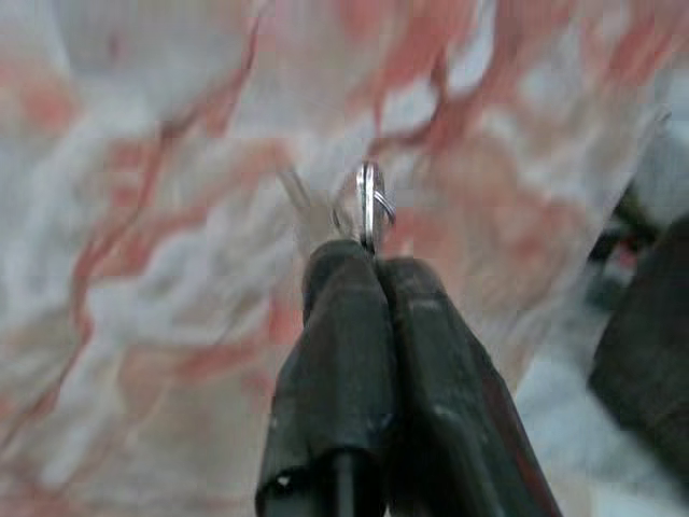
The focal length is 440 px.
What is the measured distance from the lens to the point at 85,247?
0.189m

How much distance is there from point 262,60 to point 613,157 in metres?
0.224

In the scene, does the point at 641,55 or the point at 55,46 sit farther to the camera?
the point at 641,55

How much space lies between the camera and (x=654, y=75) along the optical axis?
239 millimetres

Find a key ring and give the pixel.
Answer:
(368, 206)

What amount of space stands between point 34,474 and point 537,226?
13.81 inches

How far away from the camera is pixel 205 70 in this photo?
163 mm

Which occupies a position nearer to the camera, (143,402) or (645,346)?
(143,402)

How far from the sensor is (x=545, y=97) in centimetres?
22.3

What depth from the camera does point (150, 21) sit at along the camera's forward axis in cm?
14.8

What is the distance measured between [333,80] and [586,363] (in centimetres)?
95.9

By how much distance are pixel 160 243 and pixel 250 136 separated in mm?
66

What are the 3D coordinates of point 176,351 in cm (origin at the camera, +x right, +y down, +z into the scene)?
(-9.2, 5.6, 24.1)

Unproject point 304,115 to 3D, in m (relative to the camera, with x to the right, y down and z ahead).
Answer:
(-0.016, -0.058, 0.186)

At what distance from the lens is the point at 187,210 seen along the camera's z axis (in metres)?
0.195

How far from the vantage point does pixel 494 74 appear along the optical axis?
20.5 cm

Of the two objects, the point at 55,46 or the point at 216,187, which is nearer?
the point at 55,46

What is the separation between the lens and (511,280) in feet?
1.010
